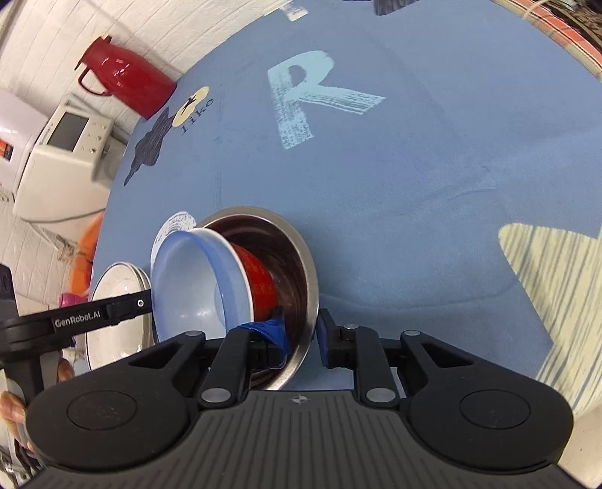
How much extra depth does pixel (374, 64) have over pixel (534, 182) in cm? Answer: 11.9cm
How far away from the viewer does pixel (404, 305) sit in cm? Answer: 17.2cm
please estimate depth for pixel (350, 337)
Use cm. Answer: 9.6cm
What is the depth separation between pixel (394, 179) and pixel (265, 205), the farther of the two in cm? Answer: 6.2cm
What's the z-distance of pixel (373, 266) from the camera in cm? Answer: 19.2cm
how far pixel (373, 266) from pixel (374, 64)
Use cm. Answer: 23.4cm
